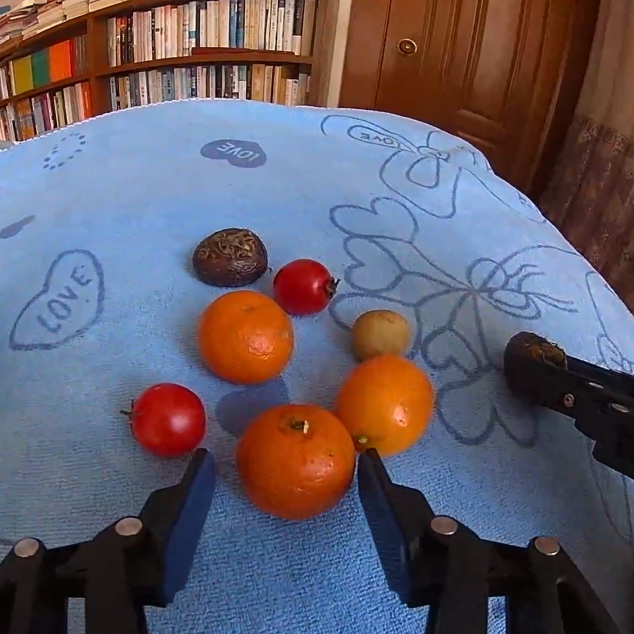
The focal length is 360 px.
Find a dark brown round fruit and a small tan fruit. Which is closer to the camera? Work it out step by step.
Dark brown round fruit: at (230, 258), depth ≈ 18.0 cm
Small tan fruit: at (379, 331), depth ≈ 15.3 cm
Comparison: 15.3 < 18.0
Answer: small tan fruit
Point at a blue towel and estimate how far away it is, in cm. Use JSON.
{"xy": [75, 229], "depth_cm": 21.3}
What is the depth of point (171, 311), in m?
0.176
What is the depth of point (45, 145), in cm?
30.9
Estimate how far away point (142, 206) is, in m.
0.234
